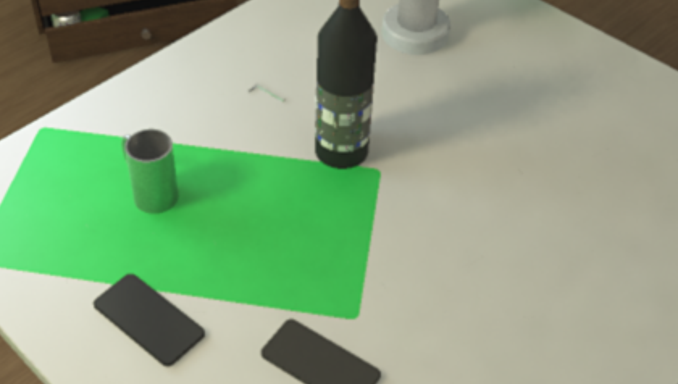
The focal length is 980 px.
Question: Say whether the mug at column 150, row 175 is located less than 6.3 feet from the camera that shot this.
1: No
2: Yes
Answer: 2: Yes

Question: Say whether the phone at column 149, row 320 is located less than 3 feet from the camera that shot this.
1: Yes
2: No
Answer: 2: No

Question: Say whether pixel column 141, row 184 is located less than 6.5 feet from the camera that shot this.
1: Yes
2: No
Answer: 1: Yes

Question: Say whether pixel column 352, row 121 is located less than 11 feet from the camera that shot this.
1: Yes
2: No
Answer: 1: Yes

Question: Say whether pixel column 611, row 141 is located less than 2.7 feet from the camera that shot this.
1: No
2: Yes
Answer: 1: No

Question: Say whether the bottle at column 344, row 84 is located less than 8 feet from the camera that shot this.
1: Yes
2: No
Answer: 1: Yes

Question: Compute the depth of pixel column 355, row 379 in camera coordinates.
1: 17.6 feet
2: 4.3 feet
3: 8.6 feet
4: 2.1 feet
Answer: 2: 4.3 feet

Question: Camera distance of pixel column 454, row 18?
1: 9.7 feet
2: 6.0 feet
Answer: 2: 6.0 feet

